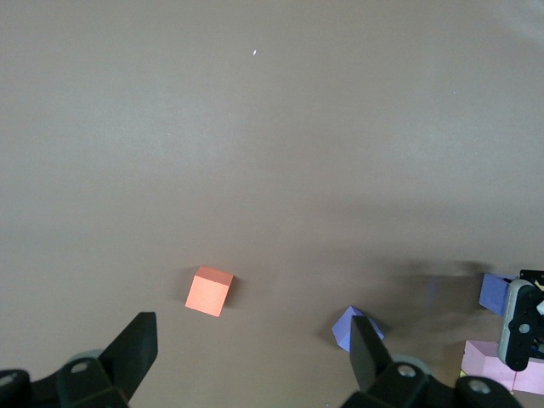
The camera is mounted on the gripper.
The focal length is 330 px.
1. Which direction, left or right, aligns the end effector with the orange cube at (212, 282)? Reply in plain English.
Going by the photo, left.
2. If the hand keeps moving straight where it points, how far until the fingertips are level with the orange cube at (212, 282)? In centimeters, please. Reply in plain English.
39.2 cm along the approach axis.
